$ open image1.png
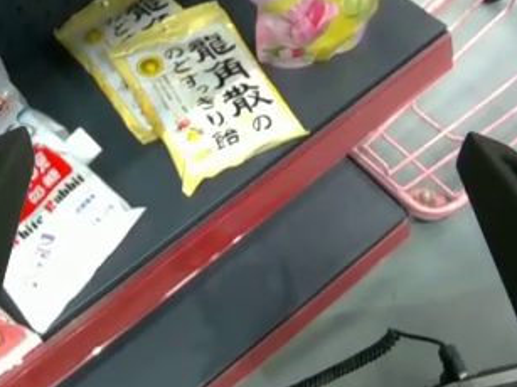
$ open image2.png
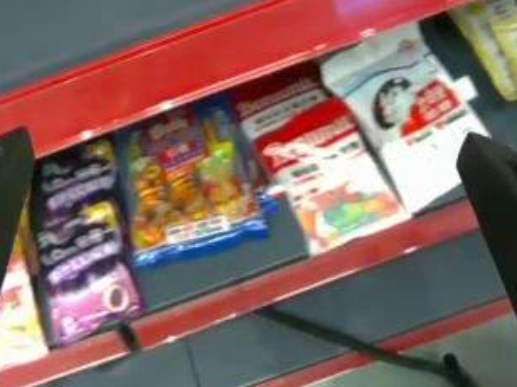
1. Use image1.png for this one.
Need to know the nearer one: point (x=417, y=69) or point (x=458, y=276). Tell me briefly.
That would be point (x=417, y=69).
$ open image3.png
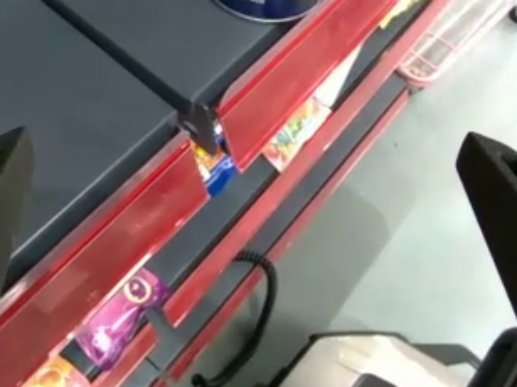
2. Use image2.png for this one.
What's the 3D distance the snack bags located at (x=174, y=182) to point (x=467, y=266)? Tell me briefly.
Approximately 608 millimeters.
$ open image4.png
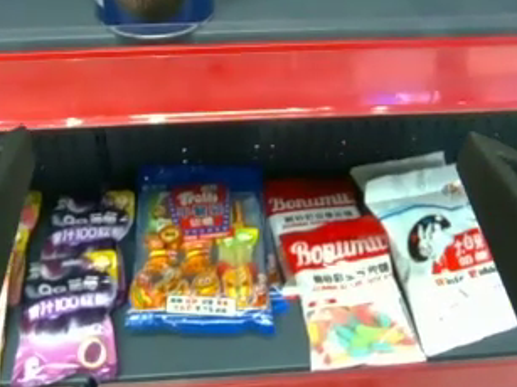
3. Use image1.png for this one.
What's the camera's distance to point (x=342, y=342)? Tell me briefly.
The camera is 939 millimeters from point (x=342, y=342).
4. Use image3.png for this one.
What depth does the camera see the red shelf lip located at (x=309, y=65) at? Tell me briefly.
297 millimeters, roughly.
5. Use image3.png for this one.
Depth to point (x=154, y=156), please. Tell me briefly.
The camera is 230 millimeters from point (x=154, y=156).
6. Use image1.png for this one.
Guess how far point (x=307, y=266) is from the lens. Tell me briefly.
Roughly 890 millimeters.
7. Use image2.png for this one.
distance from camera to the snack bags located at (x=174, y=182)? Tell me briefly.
The snack bags located at (x=174, y=182) sits about 674 millimeters away.
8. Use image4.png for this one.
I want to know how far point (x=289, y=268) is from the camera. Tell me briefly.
648 millimeters from the camera.
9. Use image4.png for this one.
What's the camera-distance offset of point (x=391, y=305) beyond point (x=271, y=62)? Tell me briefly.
Something like 344 millimeters.
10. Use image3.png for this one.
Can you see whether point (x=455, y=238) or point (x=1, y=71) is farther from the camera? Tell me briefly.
Point (x=455, y=238), by depth.
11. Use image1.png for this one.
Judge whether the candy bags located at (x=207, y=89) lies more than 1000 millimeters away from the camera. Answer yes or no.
no
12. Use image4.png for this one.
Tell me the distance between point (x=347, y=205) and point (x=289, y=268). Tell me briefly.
Somewhere around 128 millimeters.
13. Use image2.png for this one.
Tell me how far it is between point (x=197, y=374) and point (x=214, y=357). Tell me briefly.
I'd say 41 millimeters.
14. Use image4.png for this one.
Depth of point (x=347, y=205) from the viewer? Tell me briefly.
It's about 721 millimeters away.
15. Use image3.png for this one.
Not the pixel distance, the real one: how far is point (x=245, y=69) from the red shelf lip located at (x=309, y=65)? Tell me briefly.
It comes to 48 millimeters.
